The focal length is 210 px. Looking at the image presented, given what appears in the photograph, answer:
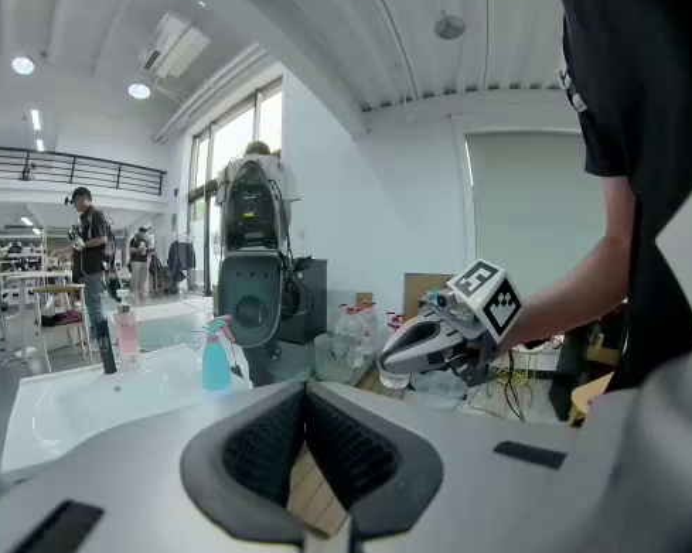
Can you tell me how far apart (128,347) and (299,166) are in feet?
10.15

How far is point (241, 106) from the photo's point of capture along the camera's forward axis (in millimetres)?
3880

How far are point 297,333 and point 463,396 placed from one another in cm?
172.3

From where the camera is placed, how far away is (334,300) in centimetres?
275.7

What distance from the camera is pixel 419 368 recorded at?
27.0 cm

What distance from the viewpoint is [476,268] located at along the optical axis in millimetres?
296

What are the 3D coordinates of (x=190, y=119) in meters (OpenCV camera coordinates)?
(-4.086, -4.475, 4.142)

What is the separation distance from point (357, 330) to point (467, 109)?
8.930ft

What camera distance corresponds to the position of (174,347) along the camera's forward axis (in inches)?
25.93

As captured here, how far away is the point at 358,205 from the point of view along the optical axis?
261.8cm

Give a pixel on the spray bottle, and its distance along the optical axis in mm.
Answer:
(215, 357), 478 mm

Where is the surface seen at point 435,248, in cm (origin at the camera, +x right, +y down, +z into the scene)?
(98.7, -31.0, 233.6)

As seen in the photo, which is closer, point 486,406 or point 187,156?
point 486,406

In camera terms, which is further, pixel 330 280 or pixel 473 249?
pixel 330 280

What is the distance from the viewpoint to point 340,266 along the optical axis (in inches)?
109.10

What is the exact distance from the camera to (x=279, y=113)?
344.7 cm

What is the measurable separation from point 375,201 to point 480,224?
1203mm

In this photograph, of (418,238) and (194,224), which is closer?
(418,238)
